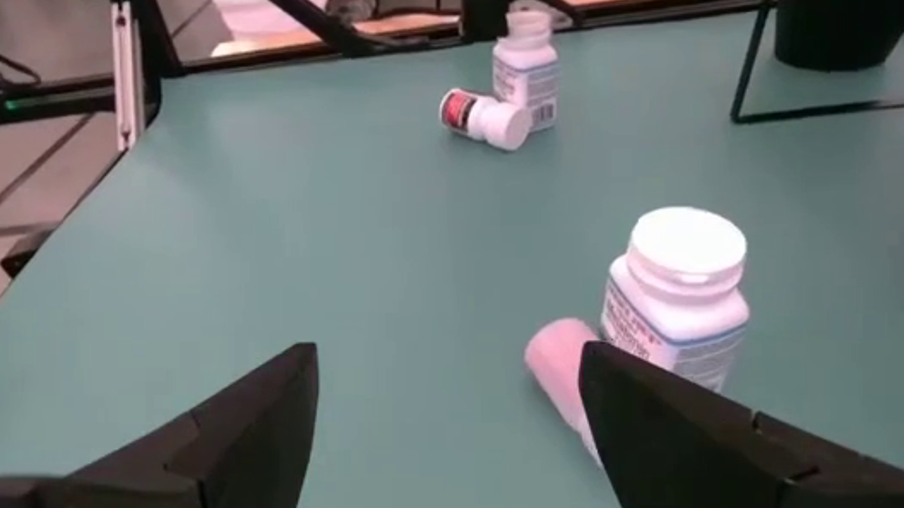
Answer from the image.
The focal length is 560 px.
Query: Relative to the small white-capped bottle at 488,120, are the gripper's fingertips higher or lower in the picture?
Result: Lower.
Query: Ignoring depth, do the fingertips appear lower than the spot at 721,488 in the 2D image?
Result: No.
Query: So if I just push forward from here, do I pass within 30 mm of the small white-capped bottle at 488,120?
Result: No.
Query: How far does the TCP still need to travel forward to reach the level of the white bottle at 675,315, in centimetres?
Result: 8.9 cm.
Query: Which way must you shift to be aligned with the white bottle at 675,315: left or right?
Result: Right.
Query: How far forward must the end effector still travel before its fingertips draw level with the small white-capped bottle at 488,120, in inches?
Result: 13.3 in.
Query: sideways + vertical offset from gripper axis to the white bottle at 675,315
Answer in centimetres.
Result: Right 9.3 cm, down 3.3 cm.
